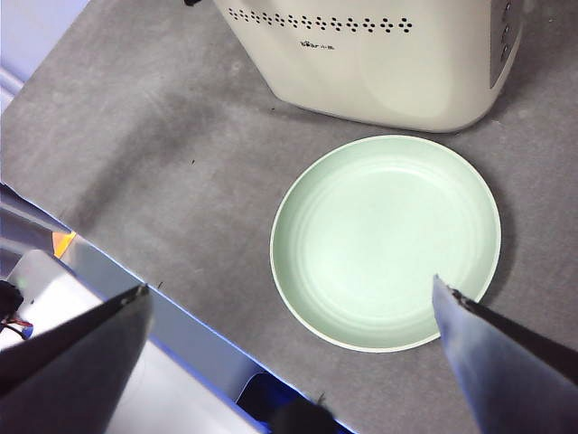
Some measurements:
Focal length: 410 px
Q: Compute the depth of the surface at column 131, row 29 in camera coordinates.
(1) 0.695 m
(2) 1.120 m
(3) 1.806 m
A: 1
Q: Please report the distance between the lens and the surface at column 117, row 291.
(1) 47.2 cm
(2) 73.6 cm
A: 1
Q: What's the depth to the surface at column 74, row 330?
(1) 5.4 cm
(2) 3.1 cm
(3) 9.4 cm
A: 3
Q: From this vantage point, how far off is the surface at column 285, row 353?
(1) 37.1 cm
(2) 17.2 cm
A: 1
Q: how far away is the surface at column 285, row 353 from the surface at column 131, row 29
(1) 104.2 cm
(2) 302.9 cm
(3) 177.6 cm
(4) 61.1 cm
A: 4
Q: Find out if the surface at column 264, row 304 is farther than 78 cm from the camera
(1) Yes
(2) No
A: 2
